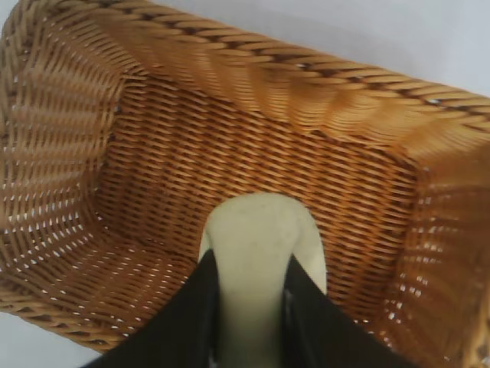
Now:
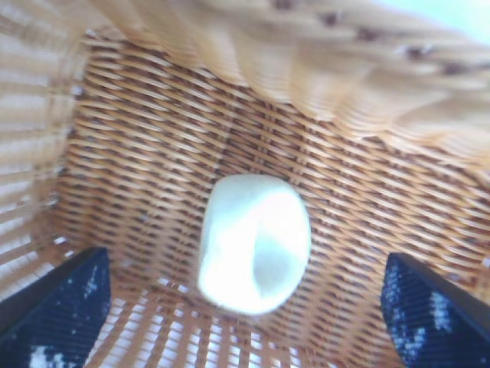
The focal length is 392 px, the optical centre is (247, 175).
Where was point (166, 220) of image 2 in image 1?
[176, 198]
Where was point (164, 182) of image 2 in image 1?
[174, 170]
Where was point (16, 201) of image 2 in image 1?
[71, 185]
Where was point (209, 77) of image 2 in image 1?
[204, 96]
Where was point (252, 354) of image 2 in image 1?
hidden
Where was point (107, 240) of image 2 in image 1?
[134, 214]
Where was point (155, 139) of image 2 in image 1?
[168, 140]
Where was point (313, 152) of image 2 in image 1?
[278, 144]
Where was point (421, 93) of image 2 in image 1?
[323, 91]
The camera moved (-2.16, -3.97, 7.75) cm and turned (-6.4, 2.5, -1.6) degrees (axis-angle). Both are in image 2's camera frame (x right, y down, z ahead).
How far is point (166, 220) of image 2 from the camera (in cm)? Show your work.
In image 1: (176, 198)
Lens distortion: small
Corrected for the turn = (176, 198) rotated by (6.4, -2.5, 1.6) degrees = (158, 152)
Shift in y = 152 - 220 = -68 px
Pixels from centre = 152 - 175 = -23 px
Depth = (focal length · move down - pixels from centre · move ahead) / shift = (392 · (-3.97) - (-23) · 7.75) / (-68) = (-1556.24 - (-178.25)) / (-68) = -1377.99 / (-68) = 20.3 cm
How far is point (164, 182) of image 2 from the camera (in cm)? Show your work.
In image 1: (174, 170)
Lens distortion: small
Corrected for the turn = (174, 170) rotated by (6.4, -2.5, 1.6) degrees = (156, 123)
Shift in y = 123 - 182 = -59 px
Pixels from centre = 123 - 175 = -52 px
Depth = (focal length · move down - pixels from centre · move ahead) / shift = (392 · (-3.97) - (-52) · 7.75) / (-59) = (-1556.24 - (-403)) / (-59) = -1153.24 / (-59) = 19.5 cm
